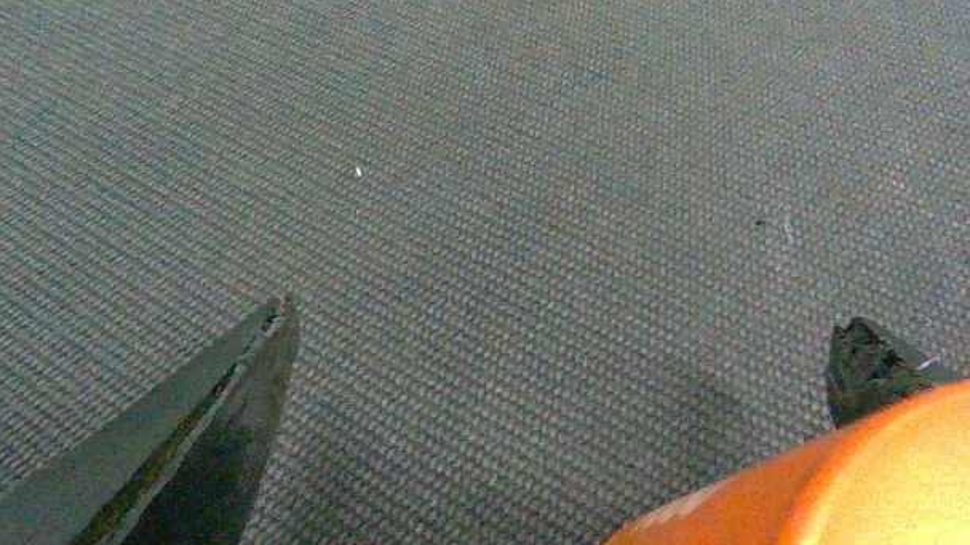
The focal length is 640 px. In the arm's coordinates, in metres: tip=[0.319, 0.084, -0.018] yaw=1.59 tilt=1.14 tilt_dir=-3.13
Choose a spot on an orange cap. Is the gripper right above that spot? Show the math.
Orange cap: at (818, 494)
Where the gripper would land: (510, 385)
Error right in the picture ~ 0.019 m
Error up in the picture ~ -0.030 m
Picture right, in the arm's axes = (cos(yaw), sin(yaw)) = (cos(1.59), sin(1.59)) = (-0.019, 1.000)
Picture up, in the arm's axes = (-sin(yaw), cos(yaw)) = (-1.000, -0.019)
Move = error right * picture right + error up * picture up = 0.019 * (-0.019, 1.000) + (-0.030) * (-1.000, -0.019) = (0.030, 0.020) m
Target = tip + move = (0.319, 0.084) + (0.030, 0.020) = (0.349, 0.104) m
Length of the move = sqrt(0.030**2 + 0.020**2) = 0.036 m
Lined up (within 0.02 m)? 0.036 >= 0.02, so no
